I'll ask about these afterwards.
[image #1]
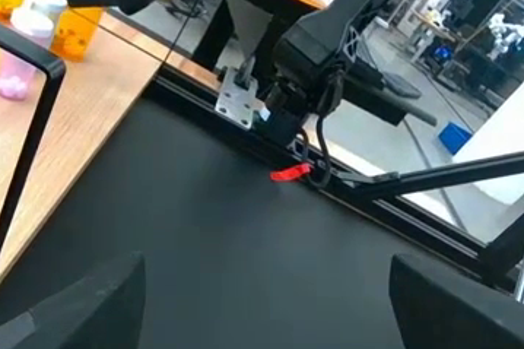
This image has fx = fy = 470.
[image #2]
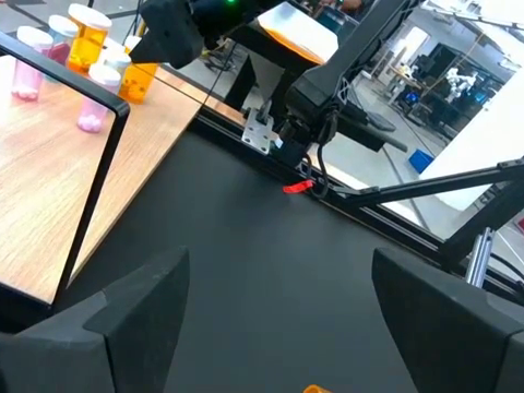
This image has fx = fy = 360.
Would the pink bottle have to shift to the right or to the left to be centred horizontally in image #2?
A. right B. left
A. right
